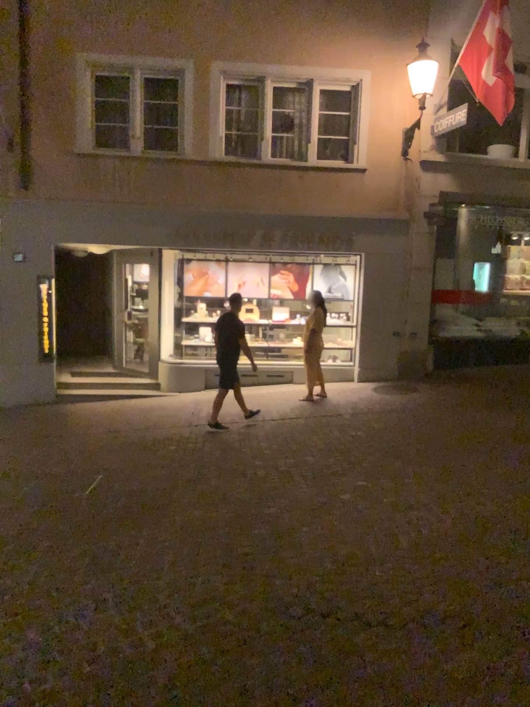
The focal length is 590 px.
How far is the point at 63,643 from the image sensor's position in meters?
2.85

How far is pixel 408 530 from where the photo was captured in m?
4.01

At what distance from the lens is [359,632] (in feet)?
9.30

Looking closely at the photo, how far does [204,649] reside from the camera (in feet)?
9.04

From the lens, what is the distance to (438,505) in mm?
4430

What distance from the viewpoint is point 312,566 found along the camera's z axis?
356 cm

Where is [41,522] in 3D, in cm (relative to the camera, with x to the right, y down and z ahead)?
(-170, 134, 451)

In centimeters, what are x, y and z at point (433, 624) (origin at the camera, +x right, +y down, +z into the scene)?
(82, 135, 287)

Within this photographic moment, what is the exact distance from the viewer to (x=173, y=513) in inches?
180

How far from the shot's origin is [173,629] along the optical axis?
9.60ft

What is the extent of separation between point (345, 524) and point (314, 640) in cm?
144

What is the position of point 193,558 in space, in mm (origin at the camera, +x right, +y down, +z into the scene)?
(-448, 1346, 3750)

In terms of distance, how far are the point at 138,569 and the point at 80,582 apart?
344 mm

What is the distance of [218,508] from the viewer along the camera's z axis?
4641mm
